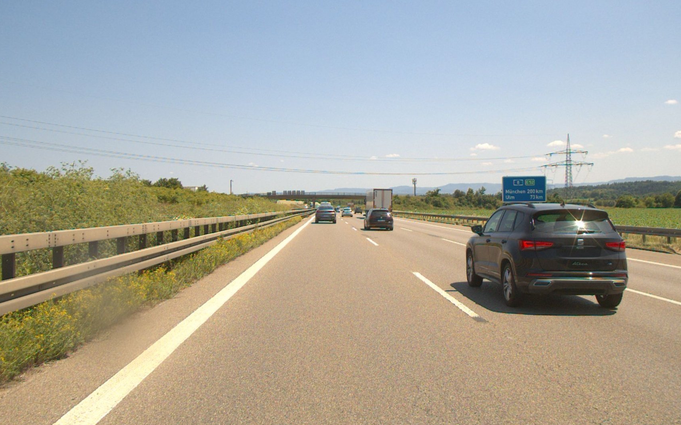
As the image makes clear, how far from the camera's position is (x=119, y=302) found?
822 cm

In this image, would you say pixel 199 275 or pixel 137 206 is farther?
pixel 199 275

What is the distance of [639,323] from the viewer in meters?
8.74

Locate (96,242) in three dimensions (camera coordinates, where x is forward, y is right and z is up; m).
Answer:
(9.76, -3.68, -0.43)

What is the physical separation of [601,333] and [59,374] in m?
6.17

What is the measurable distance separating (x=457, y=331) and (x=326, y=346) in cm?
179

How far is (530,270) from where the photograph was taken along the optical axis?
30.0 feet

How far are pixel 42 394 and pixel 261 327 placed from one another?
131 inches

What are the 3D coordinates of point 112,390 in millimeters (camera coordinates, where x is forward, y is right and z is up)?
(5355, -1884, -1400)

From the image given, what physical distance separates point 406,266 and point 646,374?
10974 mm

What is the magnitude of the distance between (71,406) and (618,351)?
18.0 ft

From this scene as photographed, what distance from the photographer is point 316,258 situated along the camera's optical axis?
19016mm

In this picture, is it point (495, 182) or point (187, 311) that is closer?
point (187, 311)

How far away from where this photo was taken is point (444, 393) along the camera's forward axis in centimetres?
531

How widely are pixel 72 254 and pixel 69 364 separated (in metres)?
3.58

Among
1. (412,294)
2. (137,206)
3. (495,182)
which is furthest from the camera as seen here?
(495,182)

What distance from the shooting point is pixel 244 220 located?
90.8 ft

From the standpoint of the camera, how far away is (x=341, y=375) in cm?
586

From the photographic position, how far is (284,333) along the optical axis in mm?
7794

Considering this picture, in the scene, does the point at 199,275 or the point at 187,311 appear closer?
the point at 187,311

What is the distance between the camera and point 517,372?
19.8 feet

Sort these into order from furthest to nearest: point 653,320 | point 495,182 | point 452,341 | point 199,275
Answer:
point 495,182, point 199,275, point 653,320, point 452,341

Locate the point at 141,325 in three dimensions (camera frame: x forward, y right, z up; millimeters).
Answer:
(8195, -2514, -1364)
